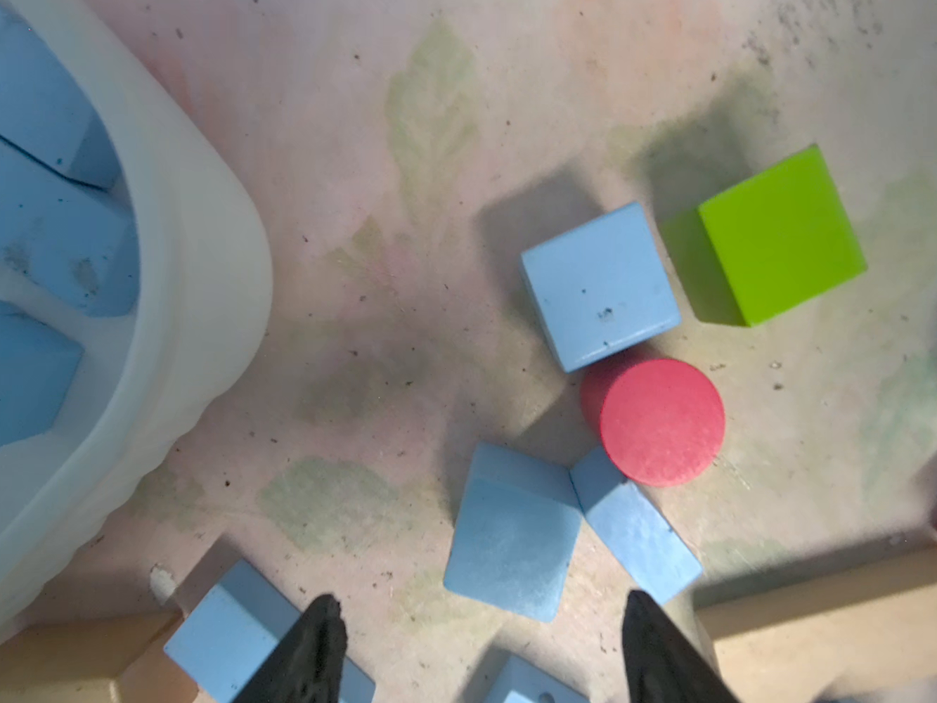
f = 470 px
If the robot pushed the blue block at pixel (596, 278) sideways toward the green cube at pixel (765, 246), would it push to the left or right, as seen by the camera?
right

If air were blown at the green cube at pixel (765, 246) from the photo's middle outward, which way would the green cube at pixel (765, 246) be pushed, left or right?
right

